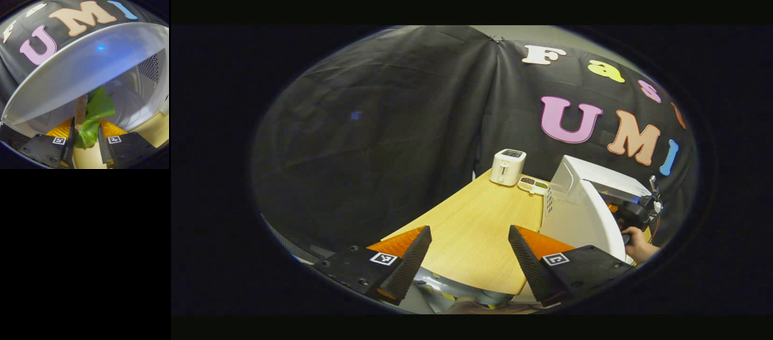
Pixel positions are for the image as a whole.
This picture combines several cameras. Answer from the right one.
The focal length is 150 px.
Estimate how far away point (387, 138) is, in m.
0.437
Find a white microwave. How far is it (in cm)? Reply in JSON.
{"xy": [570, 220], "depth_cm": 24.1}
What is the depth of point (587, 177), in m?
0.280
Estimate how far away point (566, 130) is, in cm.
61.9
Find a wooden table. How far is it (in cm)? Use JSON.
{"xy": [472, 227], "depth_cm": 38.5}
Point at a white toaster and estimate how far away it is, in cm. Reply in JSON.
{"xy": [507, 166], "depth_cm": 59.7}
